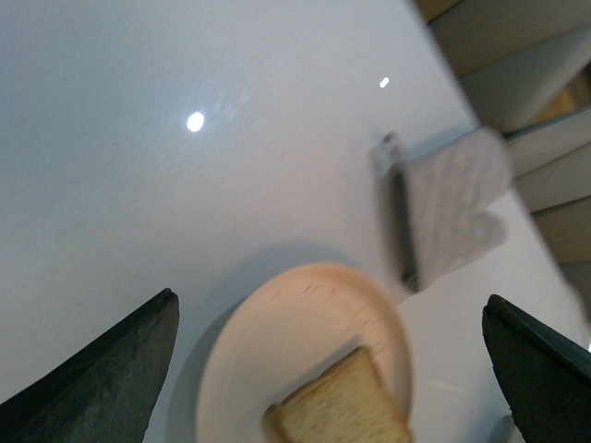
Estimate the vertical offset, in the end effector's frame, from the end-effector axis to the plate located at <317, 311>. down by 16.3 centimetres
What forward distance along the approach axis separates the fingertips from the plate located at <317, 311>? around 17.2 centimetres
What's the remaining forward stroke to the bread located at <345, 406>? around 11.3 centimetres
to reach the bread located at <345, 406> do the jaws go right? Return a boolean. true
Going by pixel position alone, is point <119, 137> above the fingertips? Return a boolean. true
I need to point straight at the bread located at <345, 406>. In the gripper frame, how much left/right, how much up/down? right by 3.4 centimetres and down by 21.5 centimetres
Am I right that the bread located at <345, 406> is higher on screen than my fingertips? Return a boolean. false
